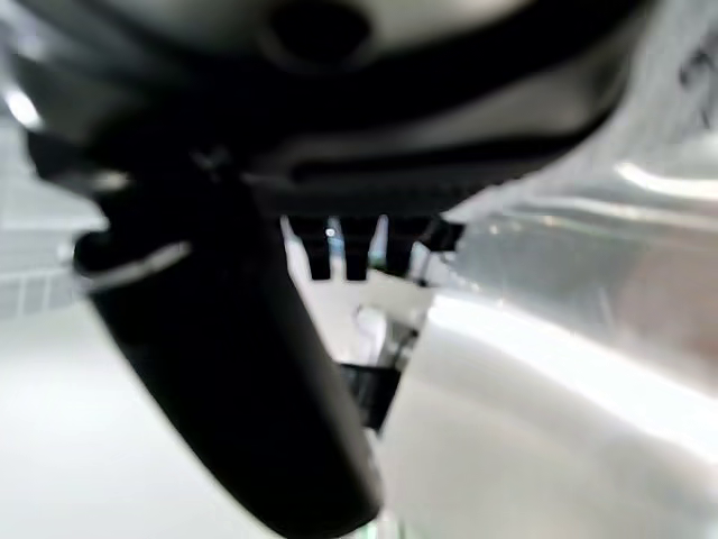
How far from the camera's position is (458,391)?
1.353 ft

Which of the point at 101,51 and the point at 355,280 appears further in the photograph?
the point at 355,280

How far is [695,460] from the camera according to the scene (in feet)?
0.541

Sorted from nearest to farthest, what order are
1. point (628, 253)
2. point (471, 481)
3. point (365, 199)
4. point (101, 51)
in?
point (101, 51) → point (365, 199) → point (628, 253) → point (471, 481)

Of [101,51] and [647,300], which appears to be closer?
[101,51]

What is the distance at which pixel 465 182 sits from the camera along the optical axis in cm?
6.8

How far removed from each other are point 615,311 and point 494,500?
0.599ft

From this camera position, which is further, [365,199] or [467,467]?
[467,467]

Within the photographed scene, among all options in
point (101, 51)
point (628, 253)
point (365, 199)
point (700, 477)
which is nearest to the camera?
point (101, 51)

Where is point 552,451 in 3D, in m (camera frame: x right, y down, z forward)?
(0.134, 0.118, 0.235)

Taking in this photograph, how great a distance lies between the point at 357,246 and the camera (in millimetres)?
176

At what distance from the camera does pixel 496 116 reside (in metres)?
0.050

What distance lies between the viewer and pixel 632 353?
202 mm

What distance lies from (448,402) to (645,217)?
0.990 ft

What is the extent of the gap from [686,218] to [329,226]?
198 mm

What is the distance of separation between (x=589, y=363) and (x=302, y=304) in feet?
0.774

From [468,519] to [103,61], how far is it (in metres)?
0.393

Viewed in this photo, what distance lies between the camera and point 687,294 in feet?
0.583

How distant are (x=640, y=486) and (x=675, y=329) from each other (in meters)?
0.087

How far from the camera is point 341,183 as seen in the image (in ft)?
0.208

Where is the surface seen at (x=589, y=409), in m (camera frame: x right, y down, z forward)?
(0.148, 0.082, 0.217)

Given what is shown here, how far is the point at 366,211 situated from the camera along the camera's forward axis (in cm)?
7.6

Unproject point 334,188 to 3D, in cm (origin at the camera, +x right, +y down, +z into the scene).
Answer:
(-0.5, -1.8, 6.4)
